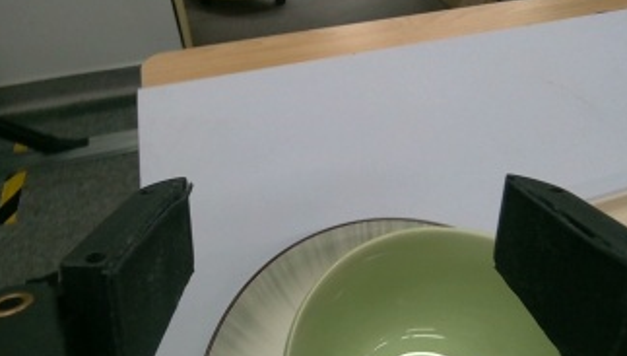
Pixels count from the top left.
> What's the depth to point x=348, y=2? Measure in cm. Number only.
181.4
> please estimate depth for point x=396, y=174
Measure in cm. Number only.
29.7
> Which one is closer to the lens, point x=457, y=261 or point x=546, y=100, in this image?
point x=457, y=261
> Which has the larger distance to the camera, point x=119, y=355 or point x=278, y=152?
point x=278, y=152
